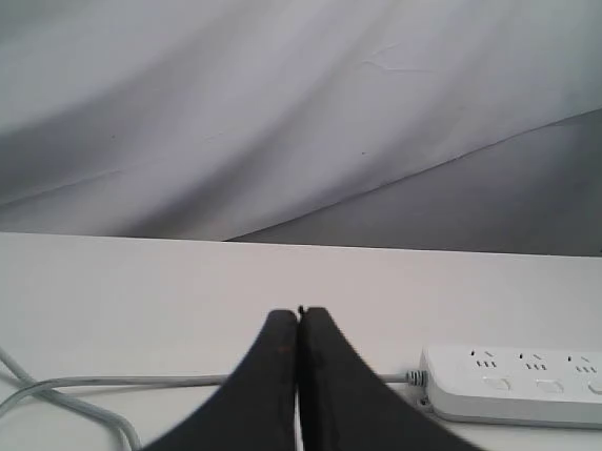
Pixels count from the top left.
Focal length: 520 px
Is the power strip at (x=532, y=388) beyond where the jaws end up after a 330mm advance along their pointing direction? no
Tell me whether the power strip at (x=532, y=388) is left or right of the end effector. right
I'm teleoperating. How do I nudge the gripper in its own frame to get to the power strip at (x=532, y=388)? 186mm right, then 190mm down, then 240mm forward
